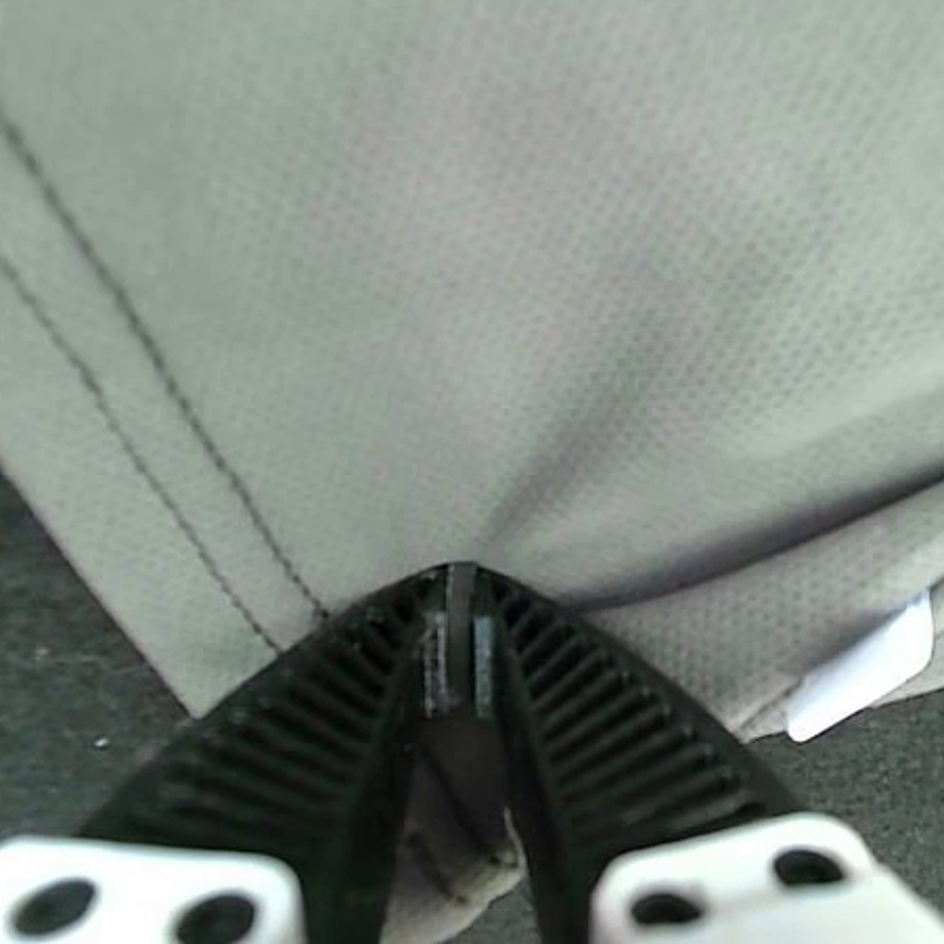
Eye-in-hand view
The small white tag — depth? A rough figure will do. 15 centimetres
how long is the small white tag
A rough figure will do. 3 centimetres
